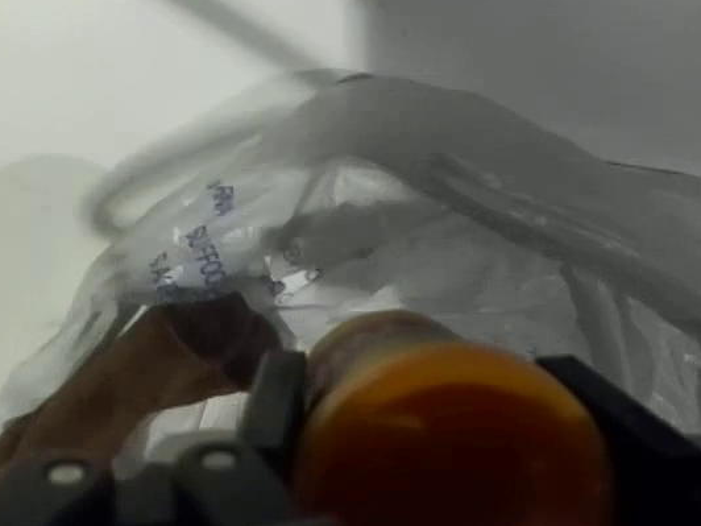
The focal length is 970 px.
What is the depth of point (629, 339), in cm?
31.3
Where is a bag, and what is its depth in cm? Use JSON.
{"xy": [385, 110], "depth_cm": 25.2}
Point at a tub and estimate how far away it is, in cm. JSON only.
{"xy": [451, 468], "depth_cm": 14.3}
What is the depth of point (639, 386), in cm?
32.2
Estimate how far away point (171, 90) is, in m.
0.296
